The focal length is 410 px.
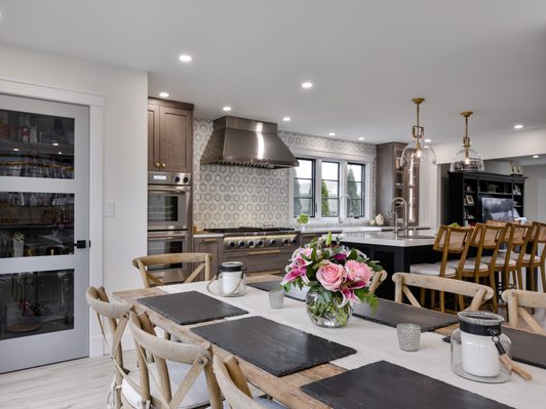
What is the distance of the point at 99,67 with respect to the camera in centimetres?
338

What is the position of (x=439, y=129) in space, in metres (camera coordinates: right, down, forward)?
(2.53, -1.14, 6.36)

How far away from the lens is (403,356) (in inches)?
49.3

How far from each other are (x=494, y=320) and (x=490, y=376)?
145mm

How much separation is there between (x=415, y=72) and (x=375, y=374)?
3.22m

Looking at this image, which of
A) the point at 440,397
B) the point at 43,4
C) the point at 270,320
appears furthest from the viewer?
the point at 43,4

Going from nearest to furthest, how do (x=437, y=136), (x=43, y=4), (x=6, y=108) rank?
(x=43, y=4) < (x=6, y=108) < (x=437, y=136)

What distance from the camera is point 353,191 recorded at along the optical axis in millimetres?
7528

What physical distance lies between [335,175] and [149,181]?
388 centimetres

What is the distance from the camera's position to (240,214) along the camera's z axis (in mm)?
6003

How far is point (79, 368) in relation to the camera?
3.08 metres

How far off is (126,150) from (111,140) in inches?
5.8

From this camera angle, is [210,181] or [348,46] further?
[210,181]

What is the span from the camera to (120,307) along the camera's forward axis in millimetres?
1425

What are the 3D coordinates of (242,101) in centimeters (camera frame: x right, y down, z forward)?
(-35, -118, 474)

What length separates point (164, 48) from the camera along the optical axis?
3.12 m

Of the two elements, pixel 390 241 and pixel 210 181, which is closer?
pixel 390 241

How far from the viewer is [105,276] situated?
133 inches

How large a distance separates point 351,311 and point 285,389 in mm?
573

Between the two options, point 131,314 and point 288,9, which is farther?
point 288,9

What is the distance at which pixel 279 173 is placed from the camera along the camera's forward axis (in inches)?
255

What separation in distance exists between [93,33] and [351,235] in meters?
3.51

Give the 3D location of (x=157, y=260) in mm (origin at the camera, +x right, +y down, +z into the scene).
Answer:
(-760, 371, 2686)
